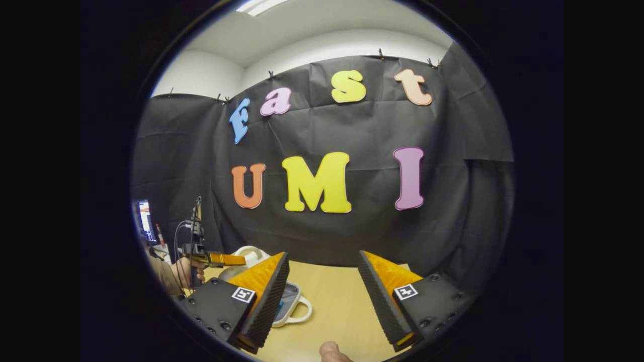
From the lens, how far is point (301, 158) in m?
0.807

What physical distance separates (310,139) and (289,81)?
53.2 cm

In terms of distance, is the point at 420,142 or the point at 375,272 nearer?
the point at 375,272

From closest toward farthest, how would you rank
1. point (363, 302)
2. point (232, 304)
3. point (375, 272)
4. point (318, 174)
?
point (232, 304) → point (375, 272) → point (363, 302) → point (318, 174)

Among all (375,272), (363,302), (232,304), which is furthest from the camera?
(363,302)

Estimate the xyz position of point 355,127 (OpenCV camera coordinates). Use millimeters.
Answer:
(170, -368, 708)

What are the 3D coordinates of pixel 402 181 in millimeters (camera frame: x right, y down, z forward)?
(377, -77, 683)

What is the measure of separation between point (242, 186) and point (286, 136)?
1.549 ft

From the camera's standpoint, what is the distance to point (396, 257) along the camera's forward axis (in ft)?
2.468

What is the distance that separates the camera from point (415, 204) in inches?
26.76

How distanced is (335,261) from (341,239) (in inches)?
6.86

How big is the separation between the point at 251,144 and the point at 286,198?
0.469 m

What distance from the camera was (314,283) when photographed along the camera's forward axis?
28.59 inches

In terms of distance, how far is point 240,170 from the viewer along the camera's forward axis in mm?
991

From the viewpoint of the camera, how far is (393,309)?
0.061 m

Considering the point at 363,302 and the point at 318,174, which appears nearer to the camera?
the point at 363,302

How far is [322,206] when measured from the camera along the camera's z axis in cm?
81.3

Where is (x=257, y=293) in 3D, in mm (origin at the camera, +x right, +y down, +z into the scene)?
(-39, 70, 81)

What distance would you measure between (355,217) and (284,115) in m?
0.738

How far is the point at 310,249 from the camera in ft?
2.918

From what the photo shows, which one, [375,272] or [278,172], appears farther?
[278,172]

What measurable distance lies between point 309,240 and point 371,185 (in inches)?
18.33

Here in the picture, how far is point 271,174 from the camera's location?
35.51 inches
